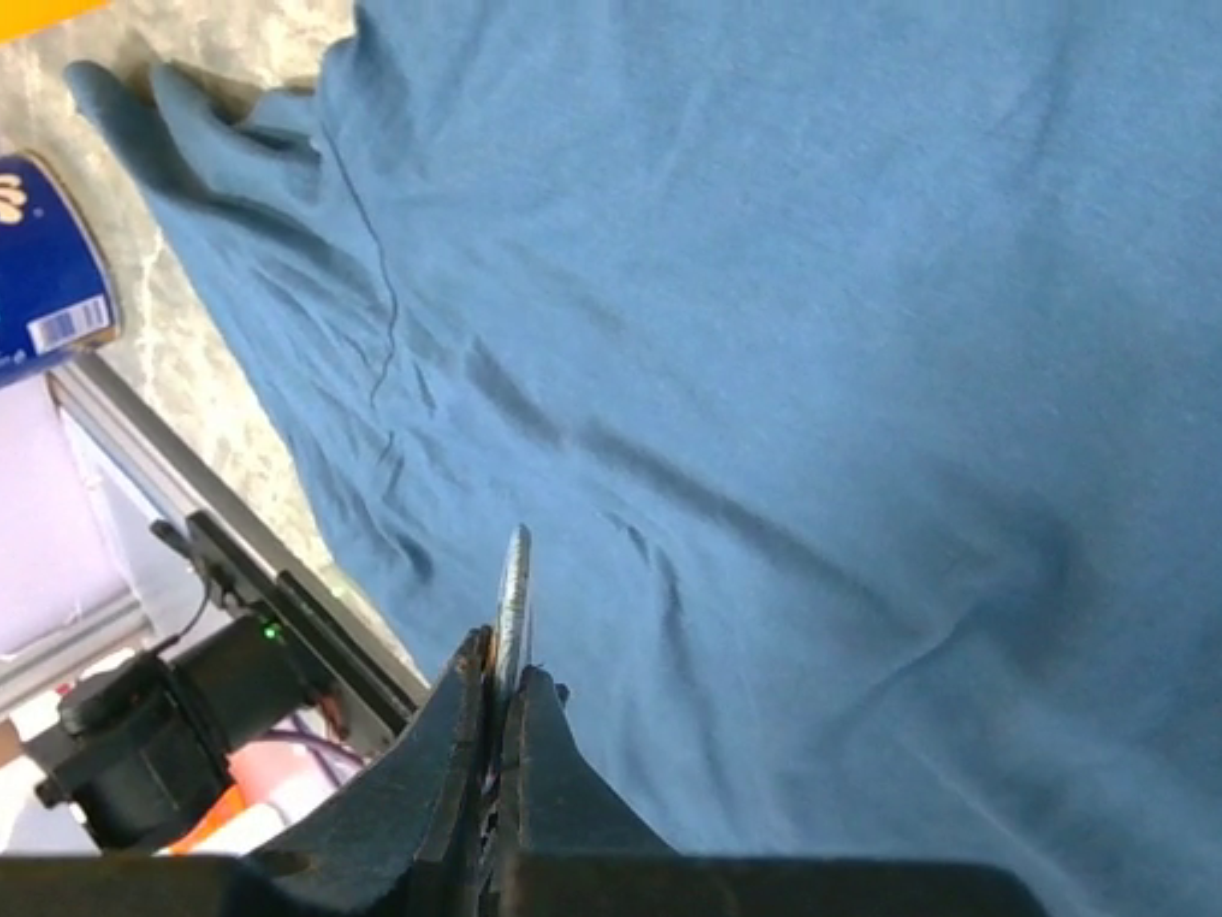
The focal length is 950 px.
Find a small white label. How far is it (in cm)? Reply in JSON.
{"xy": [85, 318], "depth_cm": 48.1}
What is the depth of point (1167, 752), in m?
0.177
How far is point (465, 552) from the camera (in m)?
0.337
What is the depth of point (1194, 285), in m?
0.136
